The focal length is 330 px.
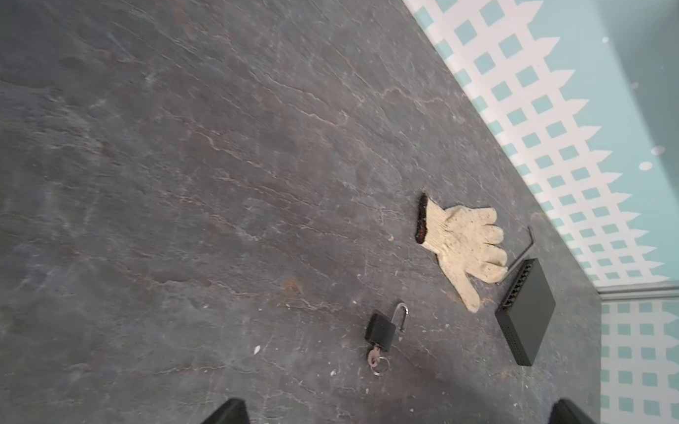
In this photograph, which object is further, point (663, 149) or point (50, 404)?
point (663, 149)

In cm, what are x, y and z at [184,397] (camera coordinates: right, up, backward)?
(-10.9, -12.7, -25.7)

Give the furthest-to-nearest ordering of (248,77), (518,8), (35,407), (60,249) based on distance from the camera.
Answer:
(518,8)
(248,77)
(60,249)
(35,407)

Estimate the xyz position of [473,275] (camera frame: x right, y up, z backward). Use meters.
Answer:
(0.209, -0.092, -0.481)

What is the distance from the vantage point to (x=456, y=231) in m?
0.470

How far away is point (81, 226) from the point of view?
0.829ft

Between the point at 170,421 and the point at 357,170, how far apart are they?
0.275m

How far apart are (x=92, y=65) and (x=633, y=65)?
0.672 m

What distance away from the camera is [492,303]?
19.53 inches

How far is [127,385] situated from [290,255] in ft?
0.473

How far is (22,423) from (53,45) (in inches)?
8.87

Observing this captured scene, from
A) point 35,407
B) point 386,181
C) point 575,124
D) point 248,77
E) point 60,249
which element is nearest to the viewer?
point 35,407

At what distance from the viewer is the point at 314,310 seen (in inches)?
12.87

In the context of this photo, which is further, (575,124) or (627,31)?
(575,124)

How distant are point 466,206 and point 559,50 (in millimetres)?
282

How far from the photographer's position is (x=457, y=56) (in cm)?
58.4

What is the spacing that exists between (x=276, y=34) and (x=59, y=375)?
12.74 inches

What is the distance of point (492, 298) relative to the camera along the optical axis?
499 mm

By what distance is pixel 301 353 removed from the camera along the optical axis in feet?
1.015

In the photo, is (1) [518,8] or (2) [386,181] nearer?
(2) [386,181]

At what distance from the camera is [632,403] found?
2.116 feet

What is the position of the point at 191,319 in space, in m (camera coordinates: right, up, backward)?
(-0.110, -0.078, -0.272)

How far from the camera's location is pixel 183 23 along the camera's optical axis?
0.324 m
